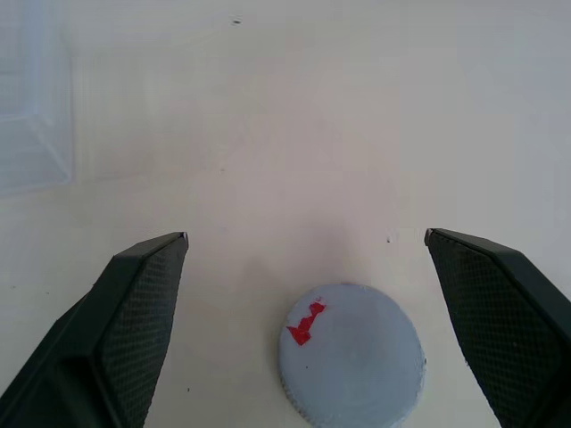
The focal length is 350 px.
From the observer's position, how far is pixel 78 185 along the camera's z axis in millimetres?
157

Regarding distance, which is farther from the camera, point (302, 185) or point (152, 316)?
point (302, 185)

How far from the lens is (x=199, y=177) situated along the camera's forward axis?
6.40 inches

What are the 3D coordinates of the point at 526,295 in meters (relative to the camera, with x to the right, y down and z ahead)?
(0.045, 0.015, 0.063)

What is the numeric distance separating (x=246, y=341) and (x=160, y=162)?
9.5 cm

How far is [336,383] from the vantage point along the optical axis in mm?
106

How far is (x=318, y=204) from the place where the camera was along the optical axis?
0.516ft

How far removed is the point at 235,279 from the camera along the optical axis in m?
0.130

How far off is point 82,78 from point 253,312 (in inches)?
6.49

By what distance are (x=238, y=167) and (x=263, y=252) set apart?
4.9 cm

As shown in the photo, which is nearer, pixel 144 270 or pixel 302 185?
pixel 144 270

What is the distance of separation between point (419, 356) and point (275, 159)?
0.344 ft

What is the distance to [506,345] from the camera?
0.067 m

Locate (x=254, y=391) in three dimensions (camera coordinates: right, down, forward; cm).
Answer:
(-0.7, 5.4, 10.6)

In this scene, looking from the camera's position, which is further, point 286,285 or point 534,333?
point 286,285

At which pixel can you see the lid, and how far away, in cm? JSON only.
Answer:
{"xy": [351, 364], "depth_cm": 10.9}

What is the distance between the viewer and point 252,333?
0.385ft

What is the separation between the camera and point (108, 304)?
0.062m
